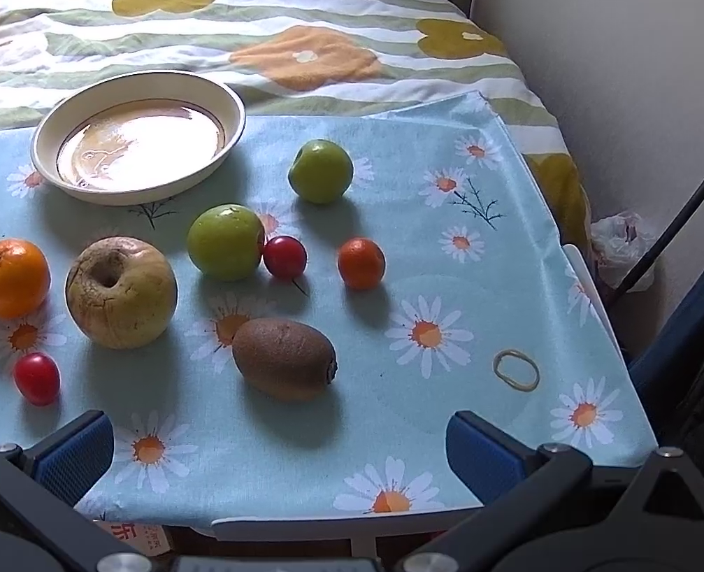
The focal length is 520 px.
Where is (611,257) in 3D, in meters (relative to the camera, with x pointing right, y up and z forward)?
(0.472, 0.052, 0.860)

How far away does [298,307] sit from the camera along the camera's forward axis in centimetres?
36.6

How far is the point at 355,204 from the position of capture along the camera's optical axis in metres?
0.44

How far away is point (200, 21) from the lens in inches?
39.68

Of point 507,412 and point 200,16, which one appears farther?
point 200,16

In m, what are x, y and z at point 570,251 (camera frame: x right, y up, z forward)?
(0.177, 0.028, 0.394)

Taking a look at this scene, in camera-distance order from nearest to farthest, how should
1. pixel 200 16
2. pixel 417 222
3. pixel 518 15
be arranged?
pixel 417 222
pixel 200 16
pixel 518 15

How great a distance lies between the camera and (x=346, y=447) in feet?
1.00

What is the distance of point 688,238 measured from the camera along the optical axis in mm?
758

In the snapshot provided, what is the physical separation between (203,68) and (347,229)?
25.46 inches

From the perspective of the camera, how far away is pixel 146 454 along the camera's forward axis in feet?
0.92

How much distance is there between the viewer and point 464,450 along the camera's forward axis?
0.426ft

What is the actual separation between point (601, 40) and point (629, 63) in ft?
0.35

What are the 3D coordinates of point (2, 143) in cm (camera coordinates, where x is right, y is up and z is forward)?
(-35.8, 15.3, 44.0)

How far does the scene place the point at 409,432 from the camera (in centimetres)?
31.7

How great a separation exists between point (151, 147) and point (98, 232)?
0.11m

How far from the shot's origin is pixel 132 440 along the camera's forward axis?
28.5 centimetres

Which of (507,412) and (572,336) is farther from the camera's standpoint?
(572,336)

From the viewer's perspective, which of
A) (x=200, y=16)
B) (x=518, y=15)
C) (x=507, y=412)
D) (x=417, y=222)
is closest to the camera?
(x=507, y=412)

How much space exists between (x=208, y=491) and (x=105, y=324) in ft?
0.38

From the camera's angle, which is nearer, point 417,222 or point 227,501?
point 227,501

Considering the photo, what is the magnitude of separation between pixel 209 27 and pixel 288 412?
37.86 inches

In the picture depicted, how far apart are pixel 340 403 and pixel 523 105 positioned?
75.4 cm
